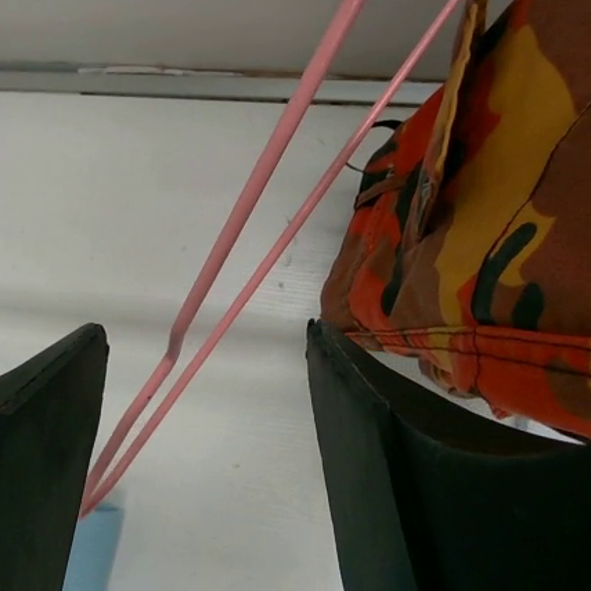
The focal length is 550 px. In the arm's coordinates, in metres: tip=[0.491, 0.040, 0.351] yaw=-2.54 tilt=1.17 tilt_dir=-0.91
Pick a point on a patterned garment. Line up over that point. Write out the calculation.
Patterned garment: at (501, 259)
Going straight down, the gripper lands at: (275, 395)
Gap right in the picture ≈ 0.089 m
Gap up in the picture ≈ 0.026 m
Picture right, in the arm's axes = (cos(yaw), sin(yaw)) = (cos(-2.54), sin(-2.54)) = (-0.824, -0.566)
Picture up, in the arm's axes = (-sin(yaw), cos(yaw)) = (0.566, -0.824)
Move = gap right * picture right + gap up * picture up = 0.089 * (-0.824, -0.566) + 0.026 * (0.566, -0.824) = (-0.059, -0.072) m
Goal = tip + move = (0.491, 0.040) + (-0.059, -0.072) = (0.432, -0.032) m
Length of the move = sqrt((-0.059)^2 + (-0.072)^2) = 0.093 m
Lined up before the move (within 0.02 m)? 0.093 >= 0.02, so no
